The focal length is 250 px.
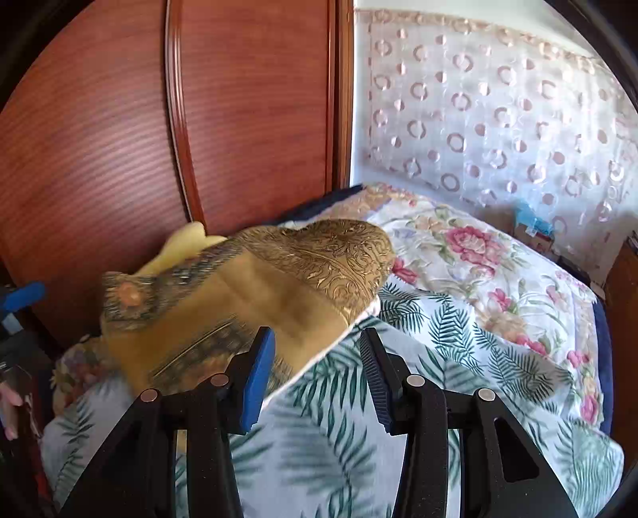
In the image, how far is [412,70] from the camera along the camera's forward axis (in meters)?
1.15

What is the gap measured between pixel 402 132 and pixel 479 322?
1.49 m

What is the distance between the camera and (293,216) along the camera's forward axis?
87.7cm

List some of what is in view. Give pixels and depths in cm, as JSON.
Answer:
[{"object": "floral quilt", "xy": [478, 254], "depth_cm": 78.4}]

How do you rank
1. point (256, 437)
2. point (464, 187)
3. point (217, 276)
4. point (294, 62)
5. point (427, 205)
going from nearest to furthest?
point (256, 437), point (217, 276), point (294, 62), point (427, 205), point (464, 187)

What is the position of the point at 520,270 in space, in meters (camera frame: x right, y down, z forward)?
(0.780, -0.004, 0.721)

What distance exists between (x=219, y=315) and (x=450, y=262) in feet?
2.50

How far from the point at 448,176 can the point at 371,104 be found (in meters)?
0.78

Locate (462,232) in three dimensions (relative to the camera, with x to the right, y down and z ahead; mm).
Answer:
(597, -161, 899)

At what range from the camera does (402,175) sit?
5.495 feet

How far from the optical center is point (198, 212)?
26.70 inches

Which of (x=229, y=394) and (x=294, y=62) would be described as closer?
(x=229, y=394)

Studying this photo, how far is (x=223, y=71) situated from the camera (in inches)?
19.50

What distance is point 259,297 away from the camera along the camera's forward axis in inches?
8.27

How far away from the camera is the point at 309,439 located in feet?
0.55

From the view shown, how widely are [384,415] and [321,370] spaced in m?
0.15

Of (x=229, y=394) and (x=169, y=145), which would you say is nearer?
(x=229, y=394)

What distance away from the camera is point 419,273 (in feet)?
2.27
